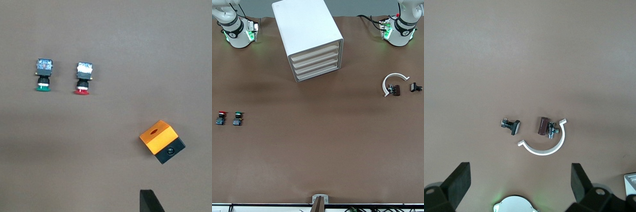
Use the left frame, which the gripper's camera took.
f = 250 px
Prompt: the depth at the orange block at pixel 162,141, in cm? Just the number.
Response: 59.5

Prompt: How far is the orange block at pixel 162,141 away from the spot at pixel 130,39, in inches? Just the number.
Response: 10.3

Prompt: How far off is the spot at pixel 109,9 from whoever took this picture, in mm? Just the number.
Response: 613

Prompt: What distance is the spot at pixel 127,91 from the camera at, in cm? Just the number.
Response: 64.8

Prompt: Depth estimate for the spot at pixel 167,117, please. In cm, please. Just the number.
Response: 66.7

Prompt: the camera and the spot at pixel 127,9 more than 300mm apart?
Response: yes

